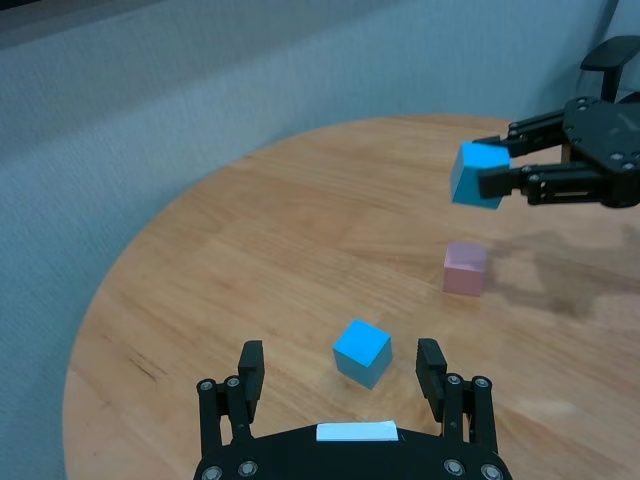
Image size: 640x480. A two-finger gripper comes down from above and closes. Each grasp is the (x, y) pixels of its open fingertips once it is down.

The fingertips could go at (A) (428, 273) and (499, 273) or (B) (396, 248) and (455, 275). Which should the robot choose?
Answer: A

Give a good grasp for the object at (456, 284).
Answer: [[431, 271], [497, 279]]

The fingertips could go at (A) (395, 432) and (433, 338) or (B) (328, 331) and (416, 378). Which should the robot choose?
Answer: B

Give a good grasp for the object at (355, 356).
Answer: [[321, 341], [412, 381]]

